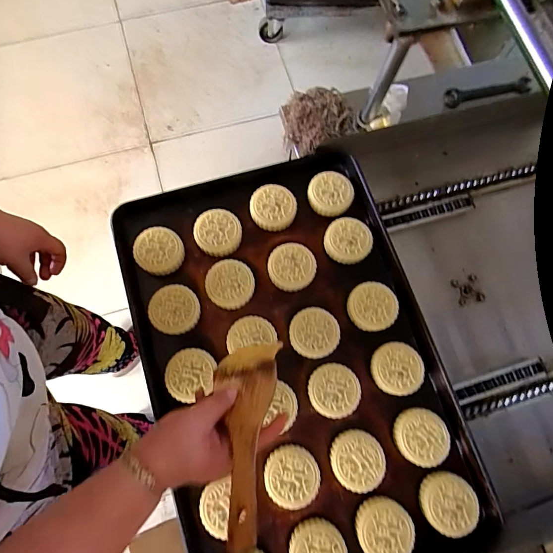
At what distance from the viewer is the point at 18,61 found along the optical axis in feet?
4.691

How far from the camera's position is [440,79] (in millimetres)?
680

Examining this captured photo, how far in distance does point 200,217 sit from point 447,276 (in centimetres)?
41.6

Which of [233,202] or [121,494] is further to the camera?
[233,202]

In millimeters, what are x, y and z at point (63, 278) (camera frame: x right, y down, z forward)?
(-730, 8, 1218)

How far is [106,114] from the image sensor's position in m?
1.374

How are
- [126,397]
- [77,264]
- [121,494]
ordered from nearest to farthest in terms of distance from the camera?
[121,494] → [126,397] → [77,264]

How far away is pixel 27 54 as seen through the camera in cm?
143.1

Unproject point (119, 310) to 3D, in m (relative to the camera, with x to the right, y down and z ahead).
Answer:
(-0.530, 0.114, 1.198)

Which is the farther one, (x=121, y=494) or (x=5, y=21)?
(x=5, y=21)

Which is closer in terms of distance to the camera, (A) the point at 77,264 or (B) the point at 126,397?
(B) the point at 126,397

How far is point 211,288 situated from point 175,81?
1.245m

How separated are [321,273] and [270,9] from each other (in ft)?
4.169

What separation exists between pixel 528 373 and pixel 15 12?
86.48 inches

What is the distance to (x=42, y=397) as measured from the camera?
437 millimetres

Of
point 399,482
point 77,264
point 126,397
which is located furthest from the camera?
point 77,264

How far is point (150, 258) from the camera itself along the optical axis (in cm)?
51.8

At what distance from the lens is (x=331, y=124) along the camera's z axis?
62.4cm

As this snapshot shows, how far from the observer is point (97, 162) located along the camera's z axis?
1.323 metres

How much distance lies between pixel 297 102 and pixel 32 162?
47.94 inches

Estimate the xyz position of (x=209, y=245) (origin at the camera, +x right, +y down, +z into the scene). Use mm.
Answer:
(-100, -46, 535)

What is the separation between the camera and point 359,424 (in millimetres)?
496

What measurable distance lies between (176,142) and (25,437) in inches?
46.97
